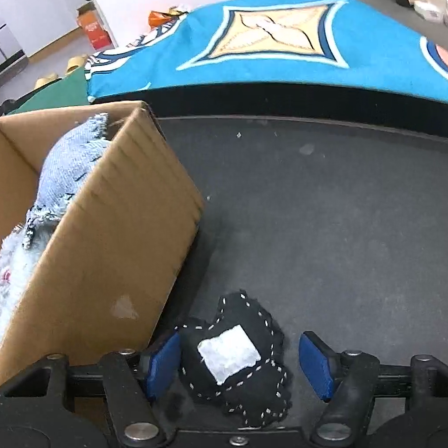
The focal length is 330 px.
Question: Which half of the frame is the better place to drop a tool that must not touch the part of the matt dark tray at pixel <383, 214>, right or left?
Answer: Left.

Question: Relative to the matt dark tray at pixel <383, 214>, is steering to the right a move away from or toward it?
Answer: Toward.

